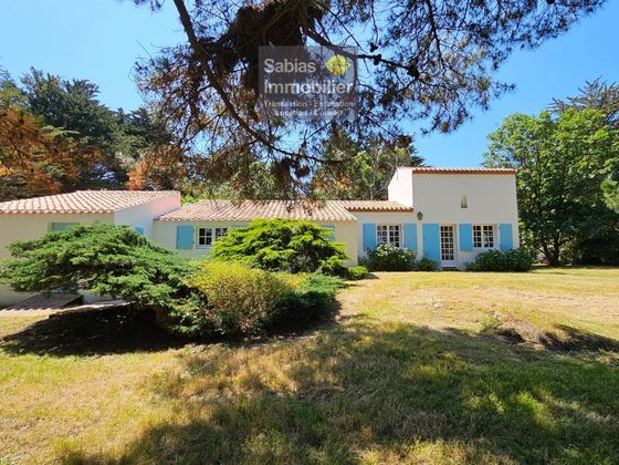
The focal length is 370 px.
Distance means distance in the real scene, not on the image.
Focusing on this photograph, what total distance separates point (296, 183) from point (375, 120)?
1490mm

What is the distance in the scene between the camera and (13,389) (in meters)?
4.50

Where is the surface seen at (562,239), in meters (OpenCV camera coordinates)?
(16.48, 0.47, 24.15)

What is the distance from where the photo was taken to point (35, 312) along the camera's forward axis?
9.74 m

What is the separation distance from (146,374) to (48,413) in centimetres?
130

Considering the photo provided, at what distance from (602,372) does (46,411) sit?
21.0ft

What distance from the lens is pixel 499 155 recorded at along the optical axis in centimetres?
2551

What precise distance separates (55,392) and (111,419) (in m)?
1.32

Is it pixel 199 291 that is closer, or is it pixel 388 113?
pixel 388 113

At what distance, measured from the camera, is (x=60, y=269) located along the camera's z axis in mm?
7145

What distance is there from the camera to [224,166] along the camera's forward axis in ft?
18.5

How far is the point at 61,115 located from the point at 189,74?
30.8 meters

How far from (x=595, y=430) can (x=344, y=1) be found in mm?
5267

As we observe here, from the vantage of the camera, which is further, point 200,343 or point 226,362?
point 200,343

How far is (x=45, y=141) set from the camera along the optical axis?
324 cm

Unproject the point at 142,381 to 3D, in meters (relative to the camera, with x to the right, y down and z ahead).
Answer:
(-2.13, 1.89, 4.67)

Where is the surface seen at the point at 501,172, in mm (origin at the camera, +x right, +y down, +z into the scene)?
(10075, -3166, 19423)

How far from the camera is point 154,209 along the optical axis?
16.6 meters

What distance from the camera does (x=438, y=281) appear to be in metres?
12.3

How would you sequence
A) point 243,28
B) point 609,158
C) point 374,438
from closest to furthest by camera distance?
point 374,438 < point 243,28 < point 609,158

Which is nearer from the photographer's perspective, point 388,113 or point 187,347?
point 388,113

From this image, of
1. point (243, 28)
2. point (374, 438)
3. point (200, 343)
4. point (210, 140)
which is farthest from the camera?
point (200, 343)

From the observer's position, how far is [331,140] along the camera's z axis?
5.43 metres
